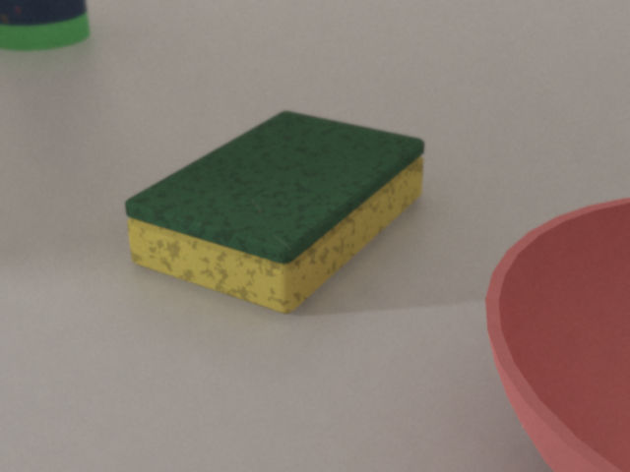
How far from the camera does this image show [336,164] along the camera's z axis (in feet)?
1.021

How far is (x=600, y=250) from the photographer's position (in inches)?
9.54

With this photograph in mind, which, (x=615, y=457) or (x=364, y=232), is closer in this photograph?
(x=615, y=457)

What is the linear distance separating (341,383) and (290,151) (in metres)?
0.109

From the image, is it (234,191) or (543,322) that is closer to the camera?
(543,322)

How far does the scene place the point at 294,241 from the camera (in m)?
0.262

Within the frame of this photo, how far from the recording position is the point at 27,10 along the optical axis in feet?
1.667

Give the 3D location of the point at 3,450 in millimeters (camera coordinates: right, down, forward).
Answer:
(-78, 54, 218)

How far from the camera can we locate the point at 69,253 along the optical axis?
1.003ft

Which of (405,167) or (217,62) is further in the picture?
(217,62)

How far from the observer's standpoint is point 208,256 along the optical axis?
0.904ft

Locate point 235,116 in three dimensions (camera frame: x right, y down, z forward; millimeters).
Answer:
(-38, -58, 423)

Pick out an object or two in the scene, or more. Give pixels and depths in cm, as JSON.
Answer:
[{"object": "sponge", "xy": [276, 207], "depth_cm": 28.1}]

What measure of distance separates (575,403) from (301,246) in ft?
0.301

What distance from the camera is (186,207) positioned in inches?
11.09

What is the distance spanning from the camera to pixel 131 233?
0.290 m

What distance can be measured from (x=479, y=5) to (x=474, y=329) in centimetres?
40.3

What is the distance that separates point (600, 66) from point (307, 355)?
315 mm
